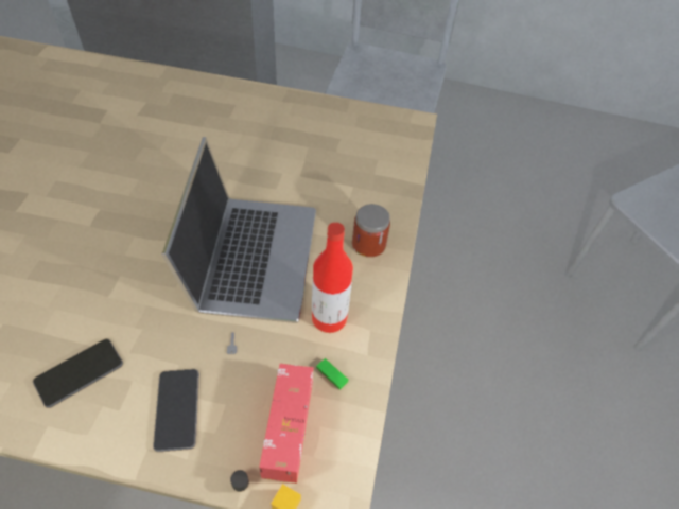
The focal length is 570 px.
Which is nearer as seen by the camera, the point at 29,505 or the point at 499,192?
the point at 29,505

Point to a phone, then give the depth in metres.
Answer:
(176, 410), 1.077 metres

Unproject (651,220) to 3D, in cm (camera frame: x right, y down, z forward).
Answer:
(106.5, -11.8, 194.8)

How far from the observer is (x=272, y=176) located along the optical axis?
146.7 centimetres

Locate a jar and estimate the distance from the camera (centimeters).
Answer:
(370, 230), 124.8 centimeters

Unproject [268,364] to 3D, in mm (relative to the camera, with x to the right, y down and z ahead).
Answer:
(-142, 222, 1153)

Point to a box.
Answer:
(286, 424)

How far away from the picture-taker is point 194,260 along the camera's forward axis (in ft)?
3.88

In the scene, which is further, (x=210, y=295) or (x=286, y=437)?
(x=210, y=295)

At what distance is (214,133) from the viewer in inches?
61.16

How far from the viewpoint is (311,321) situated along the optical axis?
121.7 cm

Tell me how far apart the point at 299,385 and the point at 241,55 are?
165.1cm

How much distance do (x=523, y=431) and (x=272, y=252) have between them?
1185 millimetres

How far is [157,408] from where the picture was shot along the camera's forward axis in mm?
1078

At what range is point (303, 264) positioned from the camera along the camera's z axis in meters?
1.29

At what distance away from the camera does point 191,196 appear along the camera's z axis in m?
1.17

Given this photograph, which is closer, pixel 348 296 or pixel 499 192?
pixel 348 296

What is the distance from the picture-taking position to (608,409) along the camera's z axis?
79.43 inches

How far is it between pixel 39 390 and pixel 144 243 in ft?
1.27

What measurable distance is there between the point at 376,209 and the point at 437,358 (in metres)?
1.00
